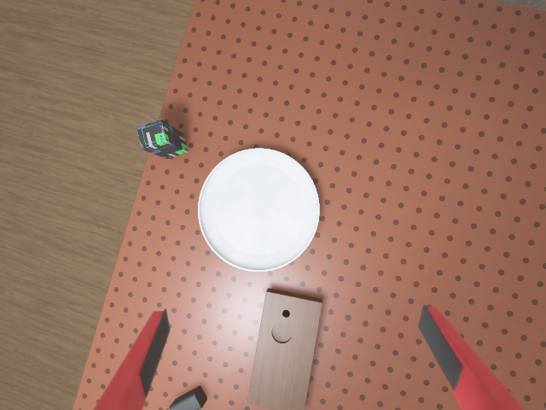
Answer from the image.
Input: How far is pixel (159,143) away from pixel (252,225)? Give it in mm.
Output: 172 mm
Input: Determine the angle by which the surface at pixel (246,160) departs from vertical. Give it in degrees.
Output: 67 deg
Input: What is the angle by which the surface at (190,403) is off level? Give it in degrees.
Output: 1 deg
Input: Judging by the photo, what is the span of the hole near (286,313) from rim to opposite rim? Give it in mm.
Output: 11 mm
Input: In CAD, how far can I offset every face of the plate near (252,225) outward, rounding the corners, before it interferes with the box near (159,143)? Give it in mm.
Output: 54 mm
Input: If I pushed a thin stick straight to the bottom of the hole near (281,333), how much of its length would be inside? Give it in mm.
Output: 6 mm
